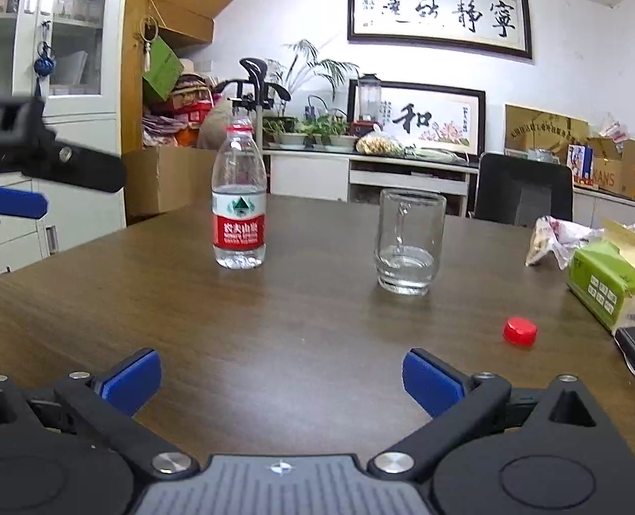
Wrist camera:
Judging from the image, how far is pixel (541, 260) from pixel (265, 328) (cm)?

44.9 cm.

Judging from the image, how far is pixel (371, 16) from pixel (277, 50) (cm)?

65.6 cm.

Judging from the image, how far is pixel (316, 375) from pixel (535, 157) (cm)?

179.7 cm.

